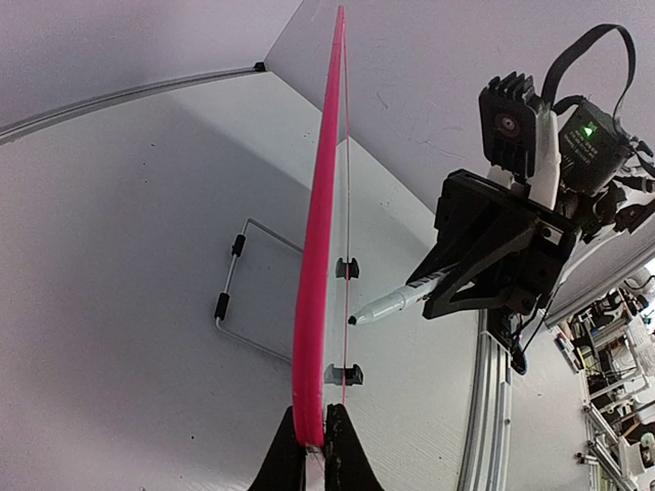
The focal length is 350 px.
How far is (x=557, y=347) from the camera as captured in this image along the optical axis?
80.6 centimetres

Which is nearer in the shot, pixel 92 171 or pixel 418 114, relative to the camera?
pixel 92 171

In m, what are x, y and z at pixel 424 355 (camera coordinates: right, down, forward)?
(0.155, 0.171, 0.478)

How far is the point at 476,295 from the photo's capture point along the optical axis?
19.5 cm

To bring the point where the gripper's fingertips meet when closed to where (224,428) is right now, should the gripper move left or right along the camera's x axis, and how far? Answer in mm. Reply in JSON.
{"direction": "left", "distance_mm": 83}

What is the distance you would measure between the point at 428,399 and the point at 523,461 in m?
0.265

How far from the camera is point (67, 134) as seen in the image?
344 mm

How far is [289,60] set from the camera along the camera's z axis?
0.806m

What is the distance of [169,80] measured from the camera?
1.795ft

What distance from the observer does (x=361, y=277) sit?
1.654 ft

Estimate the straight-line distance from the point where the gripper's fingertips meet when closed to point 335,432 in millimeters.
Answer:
19

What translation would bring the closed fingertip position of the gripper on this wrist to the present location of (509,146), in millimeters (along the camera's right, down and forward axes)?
(103, -102, 71)

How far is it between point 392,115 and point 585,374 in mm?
1021

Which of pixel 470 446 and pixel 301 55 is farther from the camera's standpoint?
pixel 301 55

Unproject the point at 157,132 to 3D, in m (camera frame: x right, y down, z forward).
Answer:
(-0.228, -0.151, 0.440)

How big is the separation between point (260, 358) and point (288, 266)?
0.437 ft

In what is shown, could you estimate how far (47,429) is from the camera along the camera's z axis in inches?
7.12

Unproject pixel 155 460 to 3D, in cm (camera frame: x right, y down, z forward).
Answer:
(-13.0, 17.6, 21.7)

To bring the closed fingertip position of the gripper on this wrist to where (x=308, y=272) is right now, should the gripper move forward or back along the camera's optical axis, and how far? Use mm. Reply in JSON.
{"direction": "back", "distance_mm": 18}

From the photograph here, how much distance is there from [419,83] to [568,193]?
0.586 metres

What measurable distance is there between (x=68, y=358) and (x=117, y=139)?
288 millimetres

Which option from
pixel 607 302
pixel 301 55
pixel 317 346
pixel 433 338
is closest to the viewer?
pixel 317 346

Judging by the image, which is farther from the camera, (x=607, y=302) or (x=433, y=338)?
(x=607, y=302)

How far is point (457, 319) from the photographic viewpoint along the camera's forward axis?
1.922ft

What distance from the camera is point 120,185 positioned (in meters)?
0.355

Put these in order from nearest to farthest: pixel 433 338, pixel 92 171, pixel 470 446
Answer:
pixel 92 171 < pixel 470 446 < pixel 433 338

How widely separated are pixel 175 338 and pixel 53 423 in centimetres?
13.9
